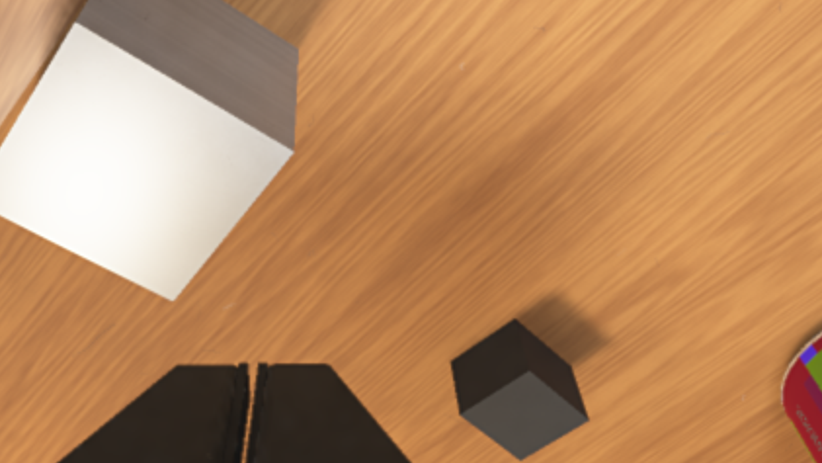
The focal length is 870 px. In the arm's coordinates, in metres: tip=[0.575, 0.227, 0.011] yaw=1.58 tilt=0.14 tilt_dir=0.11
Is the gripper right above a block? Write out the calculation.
Block: at (149, 127)
Going straight down, the gripper lands at: (284, 26)
Error right in the image ≈ -0.022 m
Error up in the image ≈ 0.000 m
Image right, in the arm's axes = (cos(yaw), sin(yaw)) = (cos(1.58), sin(1.58)) = (-0.009, 1.000)
Image up, in the arm's axes = (-sin(yaw), cos(yaw)) = (-1.000, -0.009)
Move = error right * image right + error up * image up = -0.022 * (-0.009, 1.000) + 0.000 * (-1.000, -0.009) = (0.000, -0.022) m
Goal = tip + move = (0.575, 0.227) + (0.000, -0.022) = (0.575, 0.205) m
Distance to move = sqrt(0.000^2 + (-0.022)^2) = 0.022 m
Lined up (within 0.02 m)? 0.022 >= 0.02, so no
